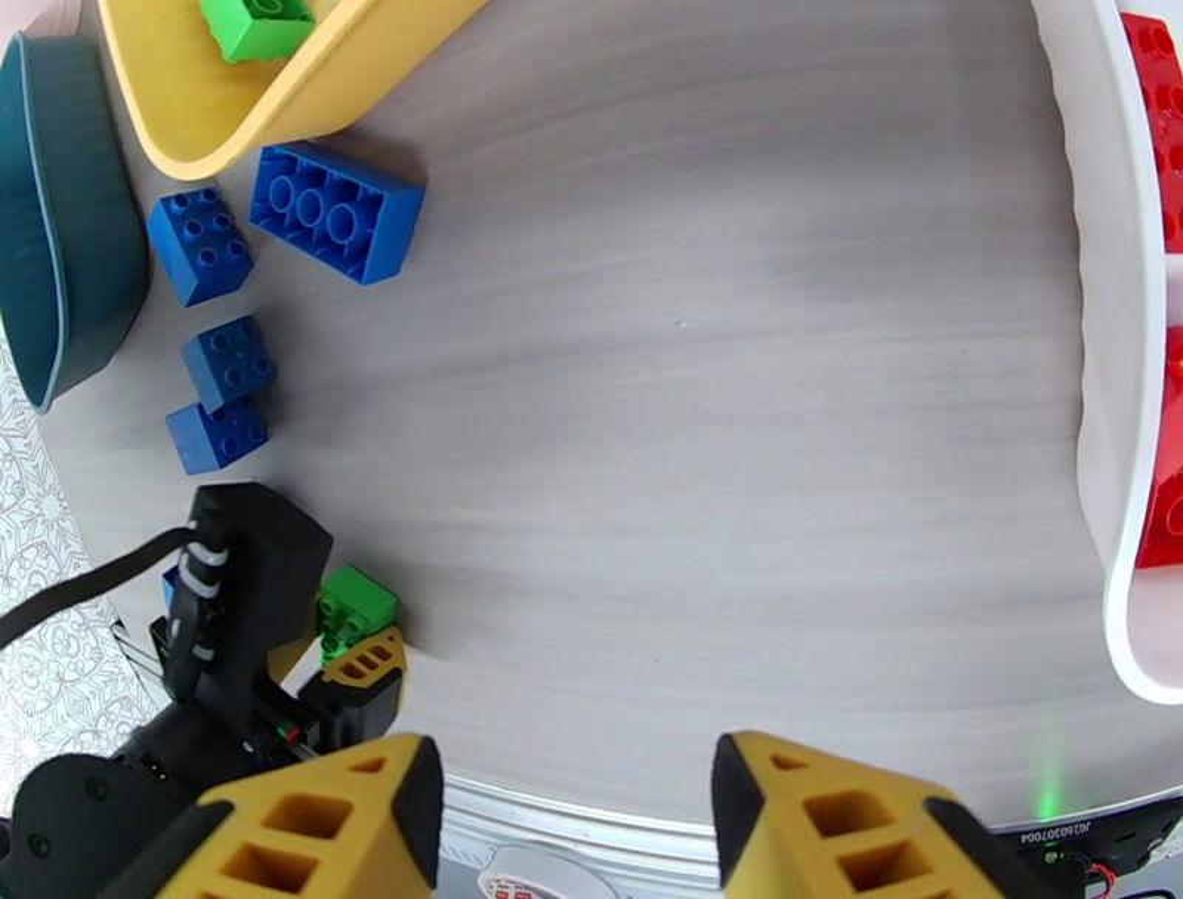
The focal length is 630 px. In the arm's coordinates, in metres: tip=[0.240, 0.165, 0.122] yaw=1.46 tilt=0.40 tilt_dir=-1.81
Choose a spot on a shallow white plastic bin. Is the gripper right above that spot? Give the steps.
Shallow white plastic bin: at (1102, 371)
Where the gripper would land: (740, 476)
Error right in the picture ≈ 0.105 m
Error up in the picture ≈ 0.051 m
Picture right, in the arm's axes = (cos(yaw), sin(yaw)) = (cos(1.46), sin(1.46)) = (0.111, 0.994)
Picture up, in the arm's axes = (-sin(yaw), cos(yaw)) = (-0.994, 0.111)
Move = error right * picture right + error up * picture up = 0.105 * (0.111, 0.994) + 0.051 * (-0.994, 0.111) = (-0.039, 0.110) m
Goal = tip + move = (0.240, 0.165) + (-0.039, 0.110) = (0.201, 0.275) m
Length of the move = sqrt((-0.039)^2 + 0.110^2) = 0.117 m
Lined up (within 0.02 m)? 0.117 >= 0.02, so no
